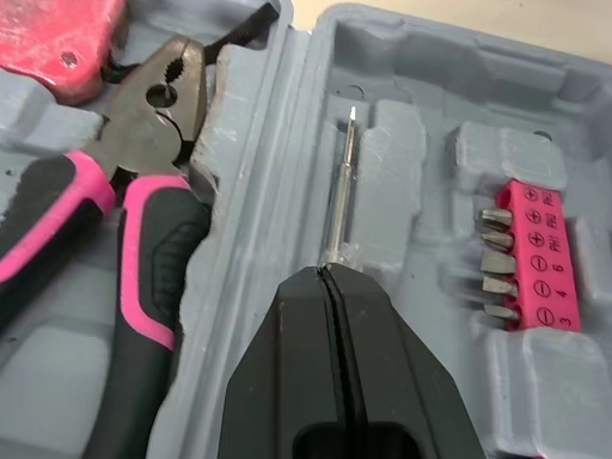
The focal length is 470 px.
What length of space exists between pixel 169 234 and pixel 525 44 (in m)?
0.141

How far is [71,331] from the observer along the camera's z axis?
10.6 cm

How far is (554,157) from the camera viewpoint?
147 mm

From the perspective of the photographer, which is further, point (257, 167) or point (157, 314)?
point (257, 167)

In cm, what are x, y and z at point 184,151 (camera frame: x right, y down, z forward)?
(-3.5, -2.3, 13.5)

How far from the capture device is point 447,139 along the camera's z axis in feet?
0.520

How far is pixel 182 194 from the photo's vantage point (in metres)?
0.120

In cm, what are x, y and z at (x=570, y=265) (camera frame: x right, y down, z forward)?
(7.2, 1.0, 12.9)

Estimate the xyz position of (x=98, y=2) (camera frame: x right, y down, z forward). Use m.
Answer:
(-0.066, -0.072, 0.147)

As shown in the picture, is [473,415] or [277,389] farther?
[473,415]

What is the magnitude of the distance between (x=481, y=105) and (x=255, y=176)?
9.4 cm

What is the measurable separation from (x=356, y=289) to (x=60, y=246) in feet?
0.246

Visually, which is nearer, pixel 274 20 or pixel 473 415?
pixel 473 415

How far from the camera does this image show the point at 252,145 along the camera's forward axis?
0.131 metres

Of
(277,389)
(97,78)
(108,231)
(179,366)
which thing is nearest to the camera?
(277,389)

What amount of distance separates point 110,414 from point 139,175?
0.060 m

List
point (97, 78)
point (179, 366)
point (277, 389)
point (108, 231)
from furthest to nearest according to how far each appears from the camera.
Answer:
point (97, 78), point (108, 231), point (179, 366), point (277, 389)

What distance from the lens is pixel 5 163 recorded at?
4.84 inches

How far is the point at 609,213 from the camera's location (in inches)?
5.86

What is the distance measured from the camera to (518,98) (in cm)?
17.1

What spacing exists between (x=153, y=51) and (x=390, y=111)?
0.085 metres

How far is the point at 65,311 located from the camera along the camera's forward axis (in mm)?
108

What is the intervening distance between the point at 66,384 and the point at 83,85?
89mm
